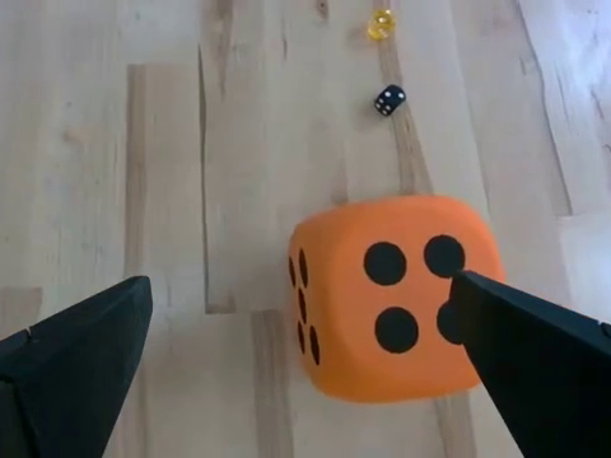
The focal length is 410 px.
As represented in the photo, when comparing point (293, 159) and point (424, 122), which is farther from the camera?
point (424, 122)

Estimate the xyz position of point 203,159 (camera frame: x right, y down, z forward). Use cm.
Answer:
(-6.1, -4.1, 24.3)

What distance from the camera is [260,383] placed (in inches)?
8.72

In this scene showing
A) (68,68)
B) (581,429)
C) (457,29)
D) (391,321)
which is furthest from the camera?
(457,29)

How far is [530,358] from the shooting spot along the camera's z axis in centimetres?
8.4

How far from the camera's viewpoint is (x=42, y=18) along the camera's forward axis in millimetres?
245

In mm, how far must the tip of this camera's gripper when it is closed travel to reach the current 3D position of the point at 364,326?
55

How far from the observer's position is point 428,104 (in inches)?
10.89

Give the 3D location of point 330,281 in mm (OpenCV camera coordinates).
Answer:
(9, 20, 160)

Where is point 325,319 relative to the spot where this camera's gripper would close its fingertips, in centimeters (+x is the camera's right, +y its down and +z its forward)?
(0.6, 1.7, 5.0)

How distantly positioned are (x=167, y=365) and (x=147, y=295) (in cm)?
13.1

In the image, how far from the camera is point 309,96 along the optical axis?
0.264m

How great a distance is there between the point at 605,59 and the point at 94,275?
0.369 m

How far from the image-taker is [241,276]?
9.14 inches

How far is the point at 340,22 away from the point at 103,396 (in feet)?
0.892

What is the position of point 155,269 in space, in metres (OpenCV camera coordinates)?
(-0.083, 0.022, 0.225)

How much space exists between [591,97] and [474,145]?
9.8 centimetres

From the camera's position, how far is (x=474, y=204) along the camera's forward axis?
0.266 meters

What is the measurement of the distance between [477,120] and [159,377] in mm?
251

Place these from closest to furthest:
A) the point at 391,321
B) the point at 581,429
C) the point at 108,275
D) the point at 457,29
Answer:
1. the point at 581,429
2. the point at 391,321
3. the point at 108,275
4. the point at 457,29

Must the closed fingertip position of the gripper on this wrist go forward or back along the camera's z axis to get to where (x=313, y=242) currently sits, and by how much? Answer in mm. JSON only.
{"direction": "forward", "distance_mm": 63}

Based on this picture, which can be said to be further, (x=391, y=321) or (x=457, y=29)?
(x=457, y=29)

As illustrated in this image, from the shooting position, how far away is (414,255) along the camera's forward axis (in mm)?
166

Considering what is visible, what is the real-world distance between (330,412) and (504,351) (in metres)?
0.155

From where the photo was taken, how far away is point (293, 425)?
220 mm

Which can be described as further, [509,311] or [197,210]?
[197,210]

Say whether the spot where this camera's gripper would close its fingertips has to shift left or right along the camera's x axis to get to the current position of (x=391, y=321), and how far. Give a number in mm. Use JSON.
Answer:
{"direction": "right", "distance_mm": 31}
